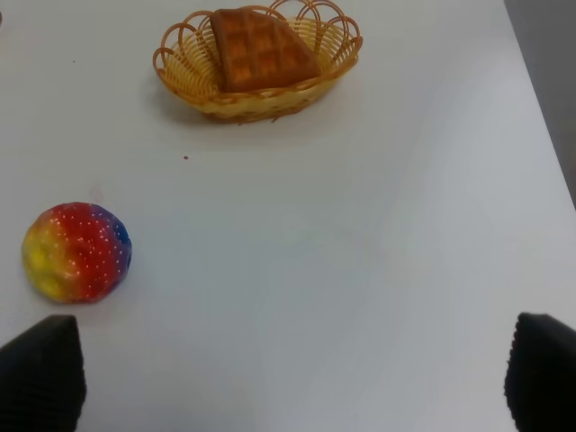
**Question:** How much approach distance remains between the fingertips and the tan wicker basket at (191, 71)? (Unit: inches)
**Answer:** 15.4

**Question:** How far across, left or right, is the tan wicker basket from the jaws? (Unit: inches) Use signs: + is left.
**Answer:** 3.0

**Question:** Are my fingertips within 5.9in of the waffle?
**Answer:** No

